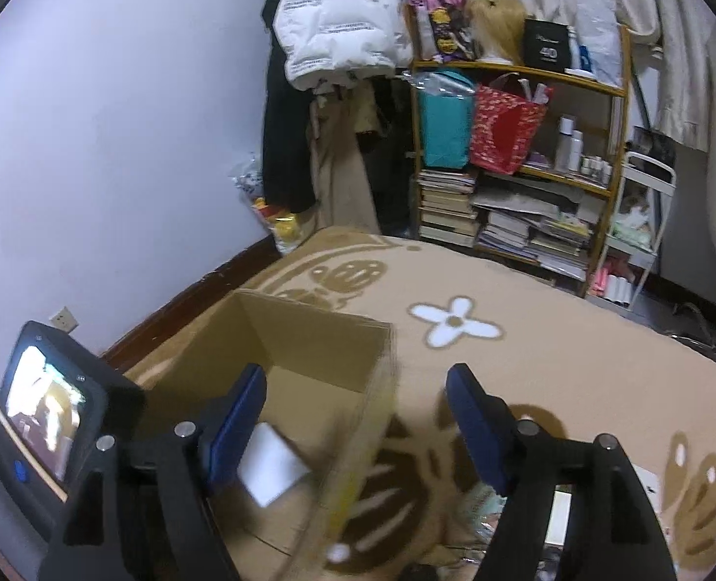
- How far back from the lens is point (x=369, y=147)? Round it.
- 103 cm
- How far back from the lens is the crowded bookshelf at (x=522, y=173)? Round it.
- 81 cm
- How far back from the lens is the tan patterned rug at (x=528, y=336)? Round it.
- 31 cm
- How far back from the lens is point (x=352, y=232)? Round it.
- 57 cm
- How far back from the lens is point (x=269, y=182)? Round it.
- 97 cm
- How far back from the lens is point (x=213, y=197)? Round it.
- 102 cm
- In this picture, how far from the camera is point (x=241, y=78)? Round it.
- 88 cm
